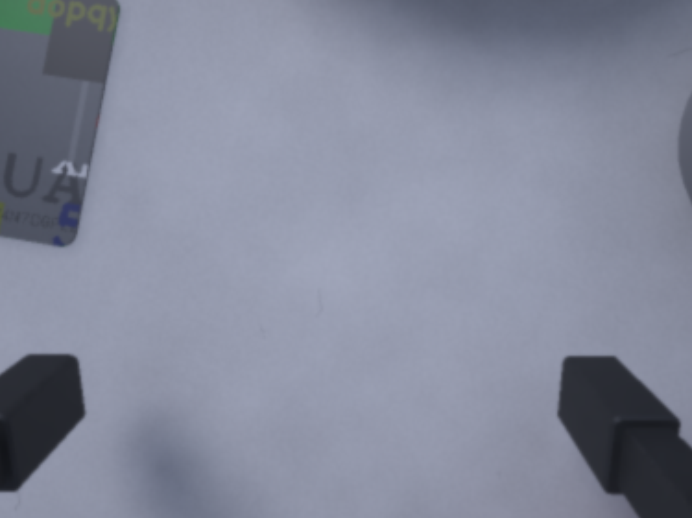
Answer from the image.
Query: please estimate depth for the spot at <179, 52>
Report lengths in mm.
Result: 138
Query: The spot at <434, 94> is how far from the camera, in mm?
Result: 132
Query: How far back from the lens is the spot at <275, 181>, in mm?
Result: 133
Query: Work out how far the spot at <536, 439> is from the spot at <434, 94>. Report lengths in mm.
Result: 71
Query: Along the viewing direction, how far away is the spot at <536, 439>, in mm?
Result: 123
